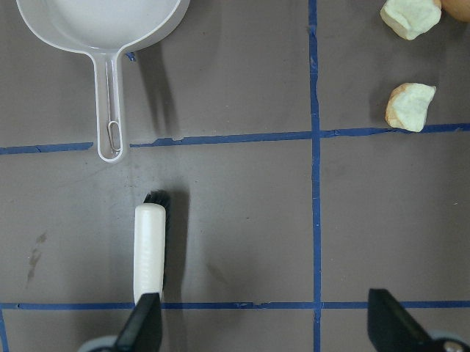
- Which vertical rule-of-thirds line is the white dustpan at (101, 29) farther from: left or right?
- Right
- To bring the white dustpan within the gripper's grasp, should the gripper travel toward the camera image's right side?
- No
